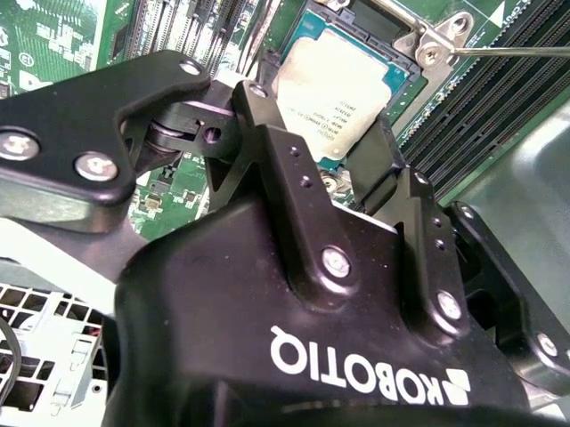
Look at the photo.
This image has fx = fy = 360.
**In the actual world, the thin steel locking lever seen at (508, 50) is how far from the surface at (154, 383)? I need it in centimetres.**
approximately 13.2 centimetres

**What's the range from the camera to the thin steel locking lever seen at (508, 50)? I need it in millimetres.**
approximately 111 millimetres

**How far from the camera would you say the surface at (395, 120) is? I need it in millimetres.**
approximately 152 millimetres

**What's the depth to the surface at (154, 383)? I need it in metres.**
approximately 0.045 metres

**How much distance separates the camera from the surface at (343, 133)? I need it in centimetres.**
approximately 13.9 centimetres

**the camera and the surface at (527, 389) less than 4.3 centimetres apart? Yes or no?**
no

